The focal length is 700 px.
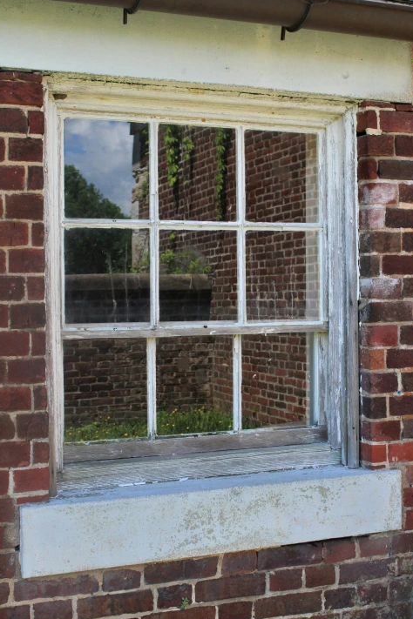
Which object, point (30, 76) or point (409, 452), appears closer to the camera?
point (30, 76)

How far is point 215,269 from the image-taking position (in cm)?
354

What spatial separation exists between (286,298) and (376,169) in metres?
0.78

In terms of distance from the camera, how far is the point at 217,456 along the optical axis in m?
3.40

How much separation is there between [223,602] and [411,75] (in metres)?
2.67

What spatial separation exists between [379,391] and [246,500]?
0.84 metres

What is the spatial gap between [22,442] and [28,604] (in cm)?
67

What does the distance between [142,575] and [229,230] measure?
1.65 m

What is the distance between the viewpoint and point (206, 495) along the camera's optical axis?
3.11 metres

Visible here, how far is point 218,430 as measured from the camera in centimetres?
348

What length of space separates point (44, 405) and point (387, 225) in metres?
1.83

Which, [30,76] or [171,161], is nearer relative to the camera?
[30,76]

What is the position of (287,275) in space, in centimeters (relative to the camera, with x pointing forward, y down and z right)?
(356, -17, 41)

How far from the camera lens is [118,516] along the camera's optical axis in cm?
299

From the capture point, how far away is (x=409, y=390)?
3.45m

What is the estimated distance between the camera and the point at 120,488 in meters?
3.13

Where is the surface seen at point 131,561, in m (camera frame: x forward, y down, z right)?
(3.00, 1.08, -0.32)

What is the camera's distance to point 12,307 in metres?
2.87

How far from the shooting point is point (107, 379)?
3273 millimetres

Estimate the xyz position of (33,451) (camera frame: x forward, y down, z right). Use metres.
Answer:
(2.89, 0.59, -0.72)
